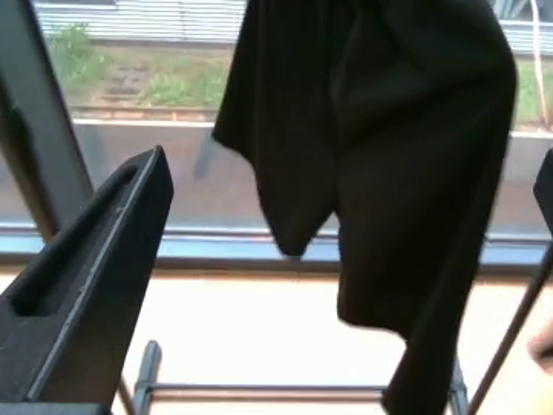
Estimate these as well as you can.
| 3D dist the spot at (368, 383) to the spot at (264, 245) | 49.6 cm. |
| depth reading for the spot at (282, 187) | 65.5 cm. |
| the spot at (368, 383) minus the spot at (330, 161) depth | 61.9 cm. |
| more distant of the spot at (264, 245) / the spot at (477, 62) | The spot at (264, 245). |
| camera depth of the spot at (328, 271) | 148.1 cm. |
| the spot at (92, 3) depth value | 102.7 cm. |
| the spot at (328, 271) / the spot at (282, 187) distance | 86.6 cm. |
